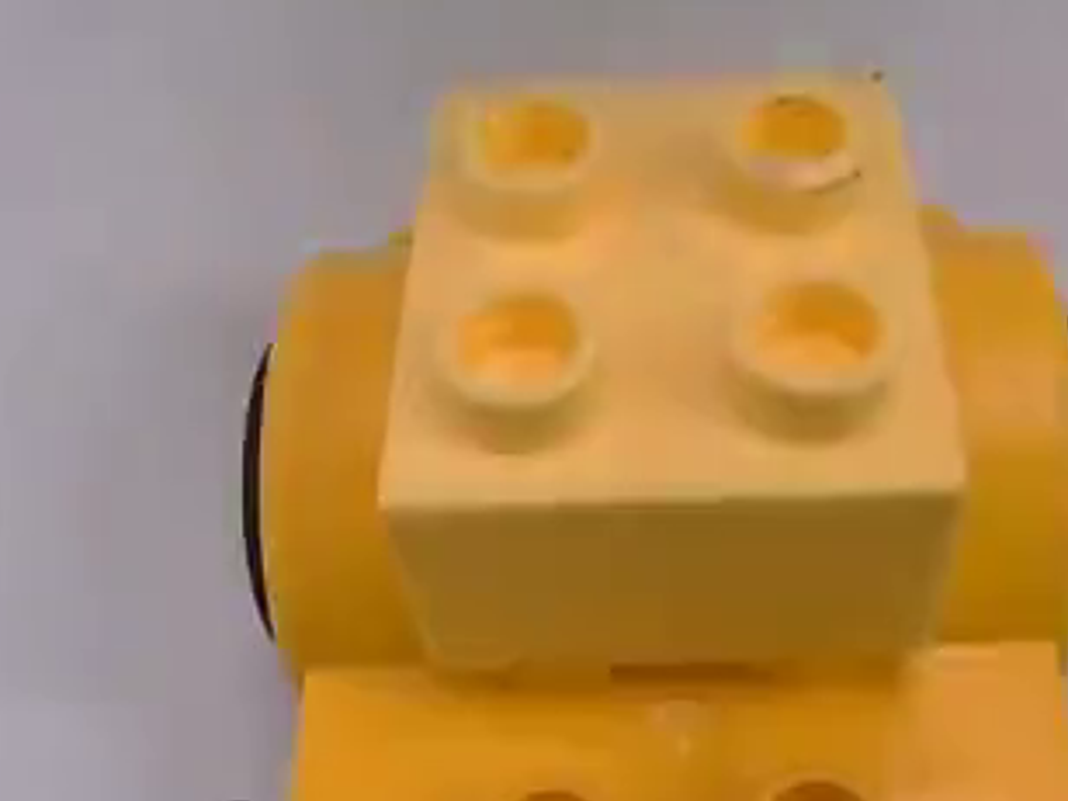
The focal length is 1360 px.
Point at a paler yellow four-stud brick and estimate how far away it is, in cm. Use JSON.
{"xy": [674, 372], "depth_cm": 7.8}
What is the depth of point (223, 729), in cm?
11.1
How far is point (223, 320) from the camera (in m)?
0.136
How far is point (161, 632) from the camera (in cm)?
11.6
